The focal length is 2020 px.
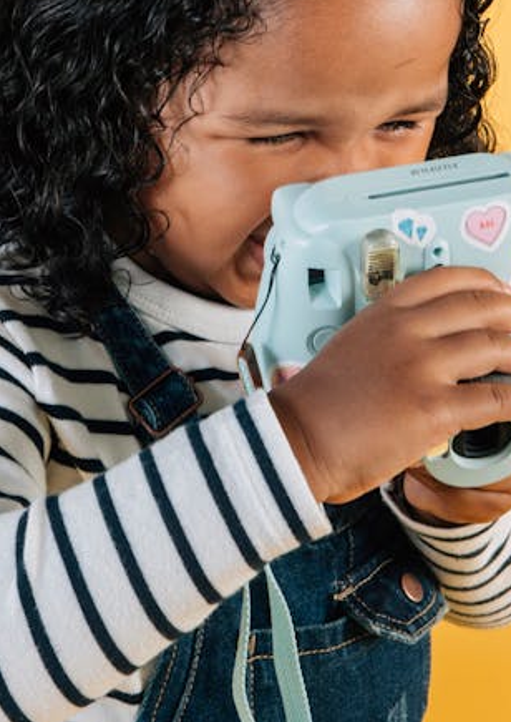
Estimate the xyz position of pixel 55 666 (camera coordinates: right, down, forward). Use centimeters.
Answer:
(-7, 10, 70)

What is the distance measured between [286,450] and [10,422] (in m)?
0.14

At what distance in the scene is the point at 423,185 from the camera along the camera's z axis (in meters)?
0.76

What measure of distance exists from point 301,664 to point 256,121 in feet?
0.78

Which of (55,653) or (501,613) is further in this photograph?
(501,613)

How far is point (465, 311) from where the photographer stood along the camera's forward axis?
2.35 feet

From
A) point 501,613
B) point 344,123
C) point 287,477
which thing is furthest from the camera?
point 501,613

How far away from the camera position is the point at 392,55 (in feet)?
2.66

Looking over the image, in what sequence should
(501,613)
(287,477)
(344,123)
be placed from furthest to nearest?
(501,613), (344,123), (287,477)

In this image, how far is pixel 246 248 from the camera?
843mm

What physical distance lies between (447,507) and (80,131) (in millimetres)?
225

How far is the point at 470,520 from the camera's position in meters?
0.87

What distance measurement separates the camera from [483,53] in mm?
1019

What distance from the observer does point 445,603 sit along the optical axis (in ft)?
3.16

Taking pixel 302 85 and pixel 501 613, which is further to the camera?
pixel 501 613

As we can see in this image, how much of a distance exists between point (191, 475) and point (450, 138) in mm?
373

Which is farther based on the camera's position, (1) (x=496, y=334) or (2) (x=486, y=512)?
(2) (x=486, y=512)

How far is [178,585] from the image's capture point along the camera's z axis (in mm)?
692

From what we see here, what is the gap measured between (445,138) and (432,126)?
0.11 metres

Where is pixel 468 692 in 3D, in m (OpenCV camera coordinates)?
(0.18, 0.29, 1.77)

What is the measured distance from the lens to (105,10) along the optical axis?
84cm

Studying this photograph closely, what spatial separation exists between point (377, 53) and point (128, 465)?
8.2 inches

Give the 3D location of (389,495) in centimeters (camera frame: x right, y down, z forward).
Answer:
(6, 6, 91)
